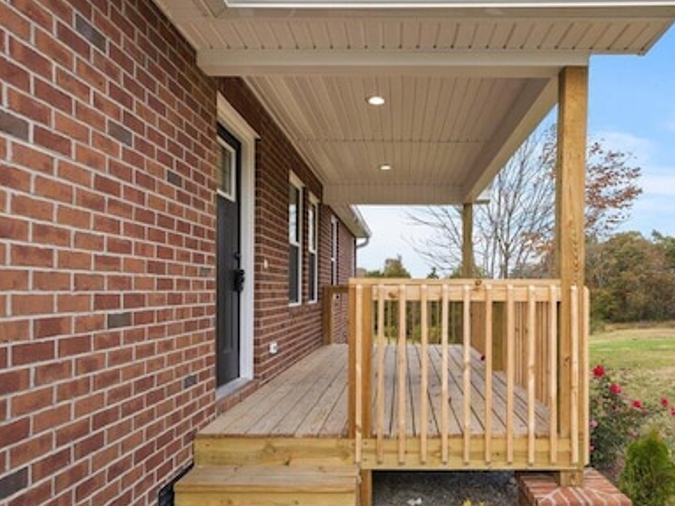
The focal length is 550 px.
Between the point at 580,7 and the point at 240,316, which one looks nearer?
the point at 580,7

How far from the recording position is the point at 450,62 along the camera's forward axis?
133 inches

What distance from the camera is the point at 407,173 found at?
767 cm

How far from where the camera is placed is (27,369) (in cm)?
200

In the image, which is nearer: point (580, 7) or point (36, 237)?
point (36, 237)

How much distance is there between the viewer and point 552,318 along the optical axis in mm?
3130

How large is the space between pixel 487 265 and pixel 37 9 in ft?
34.9

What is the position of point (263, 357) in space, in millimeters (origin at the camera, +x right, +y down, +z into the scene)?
(-651, 944, 5025)

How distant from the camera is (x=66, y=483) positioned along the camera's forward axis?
2177mm

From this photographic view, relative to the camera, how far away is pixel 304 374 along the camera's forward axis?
223 inches

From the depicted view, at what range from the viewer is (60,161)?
7.34 feet

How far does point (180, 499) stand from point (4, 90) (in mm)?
2147

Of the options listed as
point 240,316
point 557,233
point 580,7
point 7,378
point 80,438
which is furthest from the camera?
point 240,316

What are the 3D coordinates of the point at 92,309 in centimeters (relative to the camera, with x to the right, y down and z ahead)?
(-100, 24, 241)

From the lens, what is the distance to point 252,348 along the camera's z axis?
4.84 m

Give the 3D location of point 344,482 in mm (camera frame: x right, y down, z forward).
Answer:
(42, 1242, 2922)

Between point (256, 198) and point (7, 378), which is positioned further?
point (256, 198)

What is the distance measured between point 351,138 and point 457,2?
327 cm

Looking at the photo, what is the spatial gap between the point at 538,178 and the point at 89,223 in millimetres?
10542

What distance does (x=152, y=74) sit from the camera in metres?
3.03

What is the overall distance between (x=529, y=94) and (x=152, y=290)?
9.88ft

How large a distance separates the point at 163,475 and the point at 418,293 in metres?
1.71

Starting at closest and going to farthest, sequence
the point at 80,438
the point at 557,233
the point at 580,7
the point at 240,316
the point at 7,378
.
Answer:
the point at 7,378 < the point at 80,438 < the point at 580,7 < the point at 557,233 < the point at 240,316
